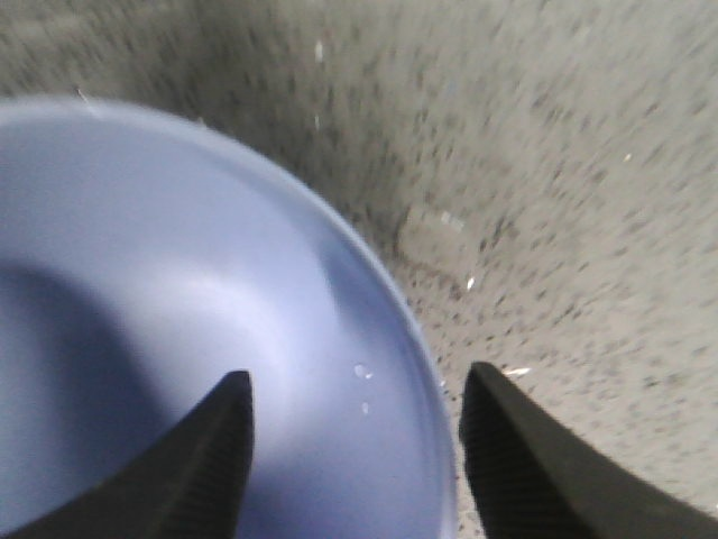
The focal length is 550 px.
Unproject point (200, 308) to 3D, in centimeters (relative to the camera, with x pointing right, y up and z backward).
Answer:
(-5.0, -1.5, -16.8)

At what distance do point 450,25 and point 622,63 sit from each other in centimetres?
5.4

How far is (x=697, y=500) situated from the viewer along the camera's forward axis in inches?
6.91

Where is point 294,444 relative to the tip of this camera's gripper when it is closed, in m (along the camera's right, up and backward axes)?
(-0.021, -0.024, -0.048)

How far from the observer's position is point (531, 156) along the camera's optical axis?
17.3 cm

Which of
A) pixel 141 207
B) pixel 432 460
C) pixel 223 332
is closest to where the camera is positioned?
pixel 432 460

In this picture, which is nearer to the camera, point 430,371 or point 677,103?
point 430,371

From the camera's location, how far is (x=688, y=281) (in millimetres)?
173

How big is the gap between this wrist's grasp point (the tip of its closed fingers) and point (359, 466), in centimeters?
3.9

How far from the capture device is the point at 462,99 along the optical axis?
0.173 metres

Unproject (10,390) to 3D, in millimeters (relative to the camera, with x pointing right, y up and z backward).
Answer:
(-101, -38, -159)

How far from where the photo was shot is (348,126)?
0.174m

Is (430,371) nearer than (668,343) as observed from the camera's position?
Yes

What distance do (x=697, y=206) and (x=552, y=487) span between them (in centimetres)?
13.7

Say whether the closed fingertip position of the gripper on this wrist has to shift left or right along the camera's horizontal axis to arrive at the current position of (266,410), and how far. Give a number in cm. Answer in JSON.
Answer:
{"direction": "left", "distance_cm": 3.1}

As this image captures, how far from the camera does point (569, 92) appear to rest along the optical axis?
0.565ft

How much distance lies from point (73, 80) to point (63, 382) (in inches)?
3.68

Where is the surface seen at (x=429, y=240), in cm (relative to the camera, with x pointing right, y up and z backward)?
(2.1, 0.5, -17.5)

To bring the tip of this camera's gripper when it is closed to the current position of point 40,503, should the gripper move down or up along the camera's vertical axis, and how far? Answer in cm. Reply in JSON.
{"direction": "down", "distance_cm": 3.8}

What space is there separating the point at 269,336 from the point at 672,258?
127 millimetres

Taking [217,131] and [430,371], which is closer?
[430,371]

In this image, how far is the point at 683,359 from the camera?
17.4 cm

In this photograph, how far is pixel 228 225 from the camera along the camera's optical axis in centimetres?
15.3

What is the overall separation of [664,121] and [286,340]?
0.135m

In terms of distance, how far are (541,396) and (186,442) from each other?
0.125 metres

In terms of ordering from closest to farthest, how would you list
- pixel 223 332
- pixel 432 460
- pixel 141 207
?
pixel 432 460 < pixel 141 207 < pixel 223 332

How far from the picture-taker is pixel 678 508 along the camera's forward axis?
0.066m
